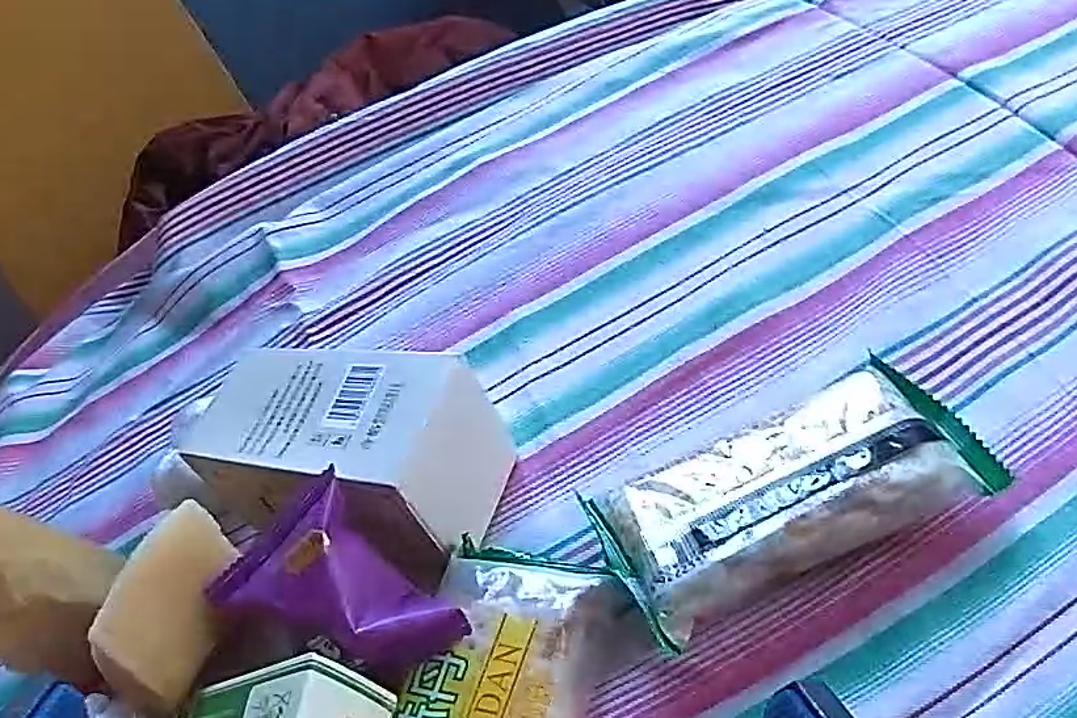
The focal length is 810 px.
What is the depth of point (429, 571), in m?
0.247
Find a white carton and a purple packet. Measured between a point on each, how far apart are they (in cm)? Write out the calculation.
White carton: pixel (354, 429), depth ≈ 24.4 cm
Purple packet: pixel (343, 571), depth ≈ 21.4 cm
Offset in the image plane ≈ 3.8 cm
Depth offset = 24.4 - 21.4 = 3.0 cm
Straight-line distance = √(offset in the image plane² + depth offset²) = √(3.8² + 3.0²) = 4.8 cm
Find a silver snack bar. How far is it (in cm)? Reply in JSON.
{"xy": [798, 495], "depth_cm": 19.3}
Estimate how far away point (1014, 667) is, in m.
0.156
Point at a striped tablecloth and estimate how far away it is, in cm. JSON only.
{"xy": [1017, 210], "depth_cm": 23.3}
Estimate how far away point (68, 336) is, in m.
0.487
